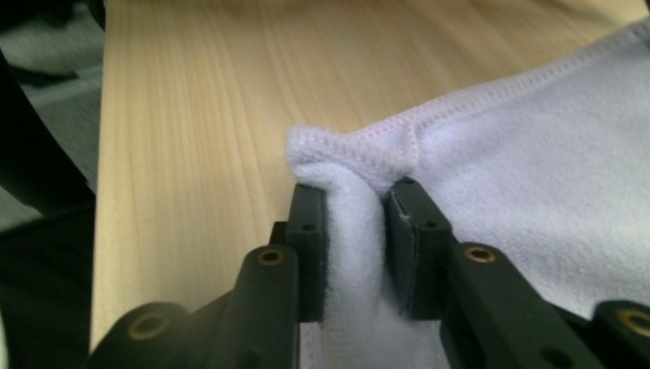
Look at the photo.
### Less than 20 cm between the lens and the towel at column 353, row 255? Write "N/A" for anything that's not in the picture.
yes

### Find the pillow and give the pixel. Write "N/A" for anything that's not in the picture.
N/A

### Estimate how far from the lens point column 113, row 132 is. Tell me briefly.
Seen from the camera, point column 113, row 132 lies at a depth of 14.7 cm.

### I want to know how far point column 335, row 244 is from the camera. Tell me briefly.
Point column 335, row 244 has a depth from the camera of 8.6 cm.

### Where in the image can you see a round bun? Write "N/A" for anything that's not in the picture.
N/A

